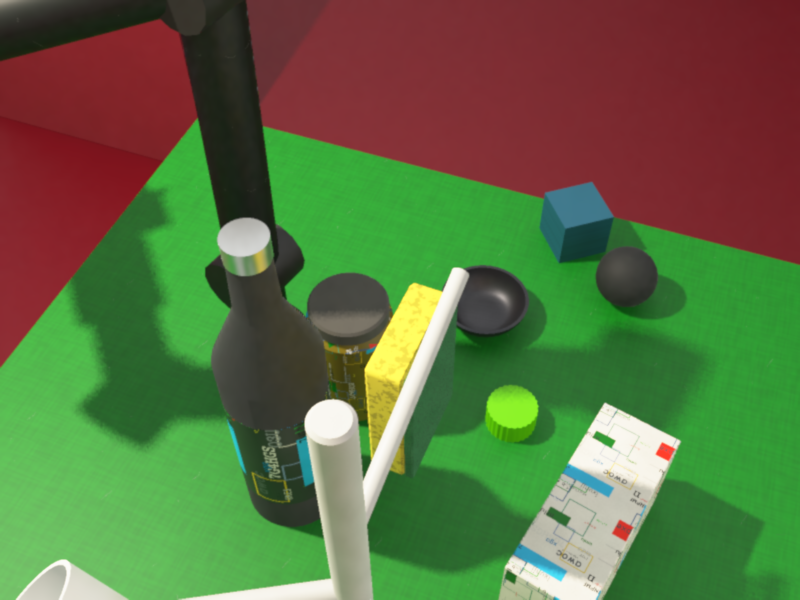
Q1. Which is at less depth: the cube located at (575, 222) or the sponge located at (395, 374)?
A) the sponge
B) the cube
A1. A) the sponge

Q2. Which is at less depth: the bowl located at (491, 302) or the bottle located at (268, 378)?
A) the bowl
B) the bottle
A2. B) the bottle

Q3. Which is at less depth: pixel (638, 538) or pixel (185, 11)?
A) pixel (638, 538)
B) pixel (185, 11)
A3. B) pixel (185, 11)

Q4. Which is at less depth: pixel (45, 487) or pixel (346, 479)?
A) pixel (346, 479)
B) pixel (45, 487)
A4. A) pixel (346, 479)

